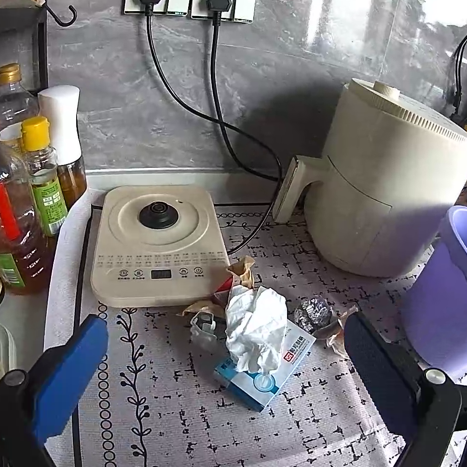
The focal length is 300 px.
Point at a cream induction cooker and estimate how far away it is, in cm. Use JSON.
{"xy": [161, 251], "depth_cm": 37.2}
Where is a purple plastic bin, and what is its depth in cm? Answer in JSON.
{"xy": [453, 323], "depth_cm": 25.6}
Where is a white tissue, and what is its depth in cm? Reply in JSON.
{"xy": [257, 314], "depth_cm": 30.3}
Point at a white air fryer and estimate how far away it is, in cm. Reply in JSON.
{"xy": [394, 164], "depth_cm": 30.2}
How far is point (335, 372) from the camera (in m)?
0.297
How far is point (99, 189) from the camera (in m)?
0.463
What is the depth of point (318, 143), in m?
0.508
